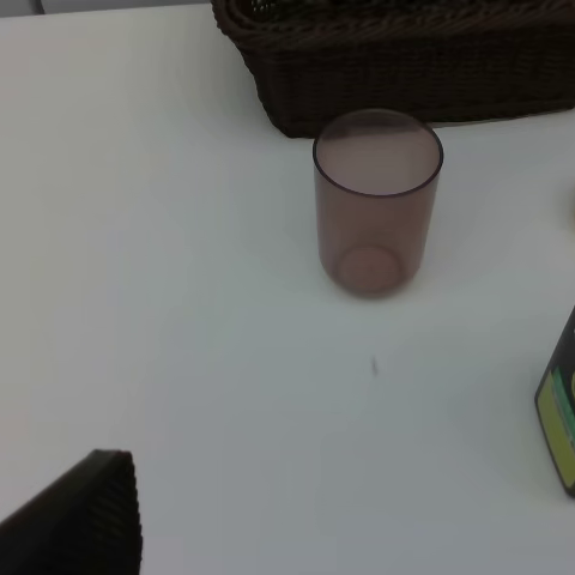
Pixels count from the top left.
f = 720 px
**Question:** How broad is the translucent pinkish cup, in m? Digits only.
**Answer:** 0.061

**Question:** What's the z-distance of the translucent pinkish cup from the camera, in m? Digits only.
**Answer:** 0.353

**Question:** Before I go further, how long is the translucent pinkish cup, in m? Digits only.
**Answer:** 0.106

